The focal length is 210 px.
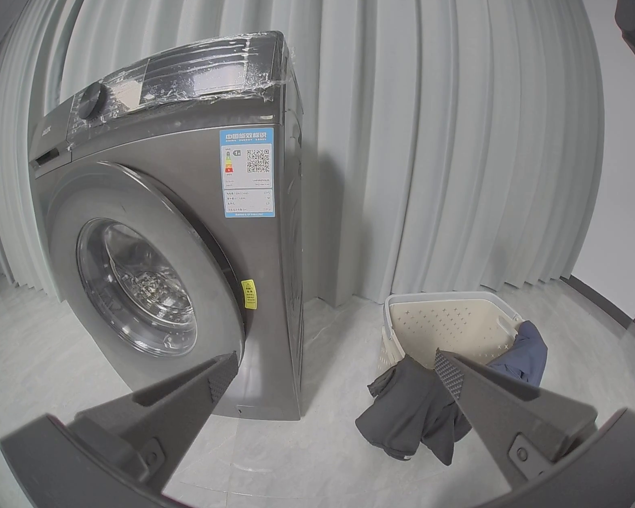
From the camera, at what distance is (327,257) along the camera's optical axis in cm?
92.9

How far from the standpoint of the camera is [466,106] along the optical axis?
0.662 metres

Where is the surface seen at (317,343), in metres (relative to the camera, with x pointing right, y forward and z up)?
(-0.003, 0.814, -0.362)

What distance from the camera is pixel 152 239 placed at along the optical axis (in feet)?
0.818

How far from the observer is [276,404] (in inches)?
18.29

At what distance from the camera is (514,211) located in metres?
0.864

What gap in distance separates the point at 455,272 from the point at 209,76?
1197 mm

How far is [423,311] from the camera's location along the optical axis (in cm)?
54.5

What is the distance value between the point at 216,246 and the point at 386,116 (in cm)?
78.4

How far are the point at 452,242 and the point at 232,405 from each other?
3.597 feet

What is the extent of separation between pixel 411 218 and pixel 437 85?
0.588m

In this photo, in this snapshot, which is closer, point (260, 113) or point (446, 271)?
point (260, 113)

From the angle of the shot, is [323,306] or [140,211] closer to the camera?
[140,211]

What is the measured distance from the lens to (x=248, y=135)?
0.726 feet

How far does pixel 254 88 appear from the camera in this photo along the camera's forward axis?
18.9 cm

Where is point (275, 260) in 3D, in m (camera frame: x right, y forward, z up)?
(-0.058, 0.292, -0.009)

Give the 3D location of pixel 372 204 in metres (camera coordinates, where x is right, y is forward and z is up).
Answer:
(0.236, 0.869, 0.211)

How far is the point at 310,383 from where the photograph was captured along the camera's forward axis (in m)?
0.649

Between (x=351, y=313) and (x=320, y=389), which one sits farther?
(x=351, y=313)

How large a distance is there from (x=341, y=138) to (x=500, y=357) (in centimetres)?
81.6

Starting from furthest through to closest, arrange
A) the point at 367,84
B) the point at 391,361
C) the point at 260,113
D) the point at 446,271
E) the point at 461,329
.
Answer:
the point at 446,271 → the point at 367,84 → the point at 461,329 → the point at 391,361 → the point at 260,113

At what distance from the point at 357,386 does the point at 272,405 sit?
304 millimetres

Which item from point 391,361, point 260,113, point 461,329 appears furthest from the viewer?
point 461,329
